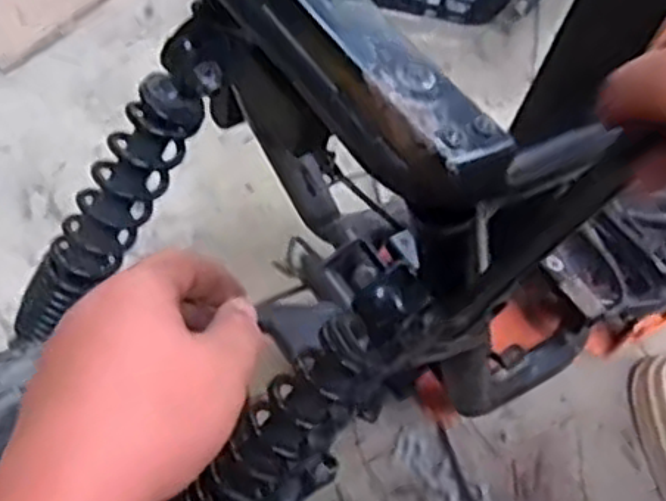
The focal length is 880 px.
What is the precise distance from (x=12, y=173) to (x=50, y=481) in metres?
0.822

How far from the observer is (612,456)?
88.2 centimetres

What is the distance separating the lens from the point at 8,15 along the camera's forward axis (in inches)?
45.54

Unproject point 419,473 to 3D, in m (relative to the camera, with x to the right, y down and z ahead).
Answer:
(0.081, 0.214, 0.843)

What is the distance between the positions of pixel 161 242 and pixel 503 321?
384mm

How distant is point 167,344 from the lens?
1.010ft

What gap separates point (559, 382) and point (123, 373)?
0.701 metres

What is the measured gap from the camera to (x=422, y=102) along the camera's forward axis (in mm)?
356

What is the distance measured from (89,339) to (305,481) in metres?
0.355

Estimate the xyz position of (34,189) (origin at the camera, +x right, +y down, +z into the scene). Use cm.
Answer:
(-34.6, -7.0, 100.2)

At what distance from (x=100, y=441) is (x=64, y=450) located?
0.041 feet

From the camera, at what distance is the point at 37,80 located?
1093 millimetres

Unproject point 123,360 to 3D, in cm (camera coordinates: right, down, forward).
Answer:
(-7.2, 3.8, 29.7)

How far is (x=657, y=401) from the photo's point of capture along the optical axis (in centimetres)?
88.4

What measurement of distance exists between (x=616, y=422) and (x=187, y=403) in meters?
0.704

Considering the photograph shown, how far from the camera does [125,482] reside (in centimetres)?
27.5

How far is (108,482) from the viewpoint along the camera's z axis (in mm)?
270

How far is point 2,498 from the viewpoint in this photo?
25.6 centimetres
